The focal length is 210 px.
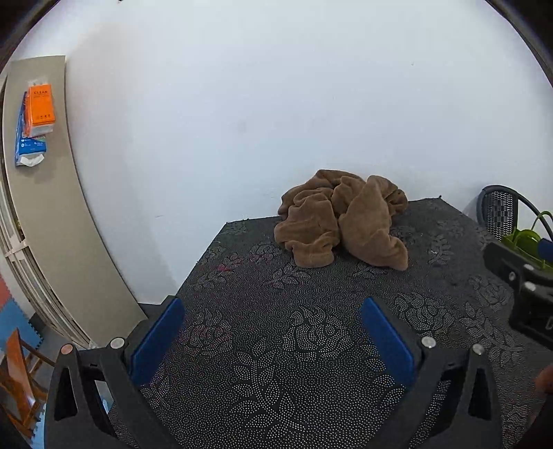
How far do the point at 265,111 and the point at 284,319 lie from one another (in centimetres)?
51.0

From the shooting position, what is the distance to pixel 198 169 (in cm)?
62.7

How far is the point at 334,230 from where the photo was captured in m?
0.404

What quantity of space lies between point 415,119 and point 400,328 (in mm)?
596

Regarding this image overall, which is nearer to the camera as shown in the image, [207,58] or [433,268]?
[433,268]

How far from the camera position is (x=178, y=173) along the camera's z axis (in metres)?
0.644

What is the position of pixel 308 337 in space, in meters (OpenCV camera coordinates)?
(0.045, 0.132, 0.253)

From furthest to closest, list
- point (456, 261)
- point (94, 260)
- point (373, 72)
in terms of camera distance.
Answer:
point (94, 260), point (373, 72), point (456, 261)

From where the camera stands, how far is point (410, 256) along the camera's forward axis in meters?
0.349

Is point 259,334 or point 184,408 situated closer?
point 184,408

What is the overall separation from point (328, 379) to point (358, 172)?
52.3 centimetres

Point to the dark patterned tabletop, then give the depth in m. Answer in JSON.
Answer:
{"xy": [277, 328], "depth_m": 0.277}

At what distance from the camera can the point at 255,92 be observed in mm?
487

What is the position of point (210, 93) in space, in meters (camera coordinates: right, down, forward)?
(-0.182, -0.412, 0.501)

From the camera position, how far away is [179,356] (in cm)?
24.5

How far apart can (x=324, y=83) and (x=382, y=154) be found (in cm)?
25.0

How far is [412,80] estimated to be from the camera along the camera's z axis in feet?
1.184

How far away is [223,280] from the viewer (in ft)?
1.316
